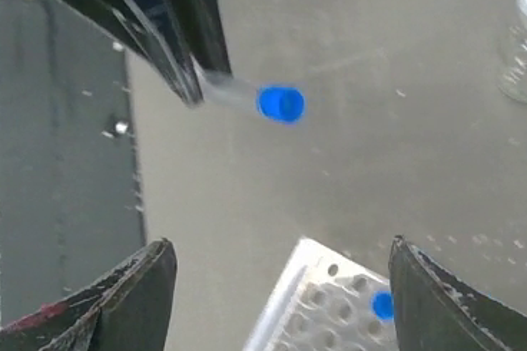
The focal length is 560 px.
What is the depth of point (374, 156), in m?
0.367
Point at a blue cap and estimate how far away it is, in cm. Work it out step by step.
Pixel: (282, 103)
Edges: (257, 104), (304, 104)
Size in the image = 304 - 257 = 47 px
Real size: about 1.8 cm
Distance from the camera = focal length * real size / size in the image = 560 * 1.8 / 47 = 21.4 cm
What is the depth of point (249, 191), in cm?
38.0
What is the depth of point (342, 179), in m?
0.367
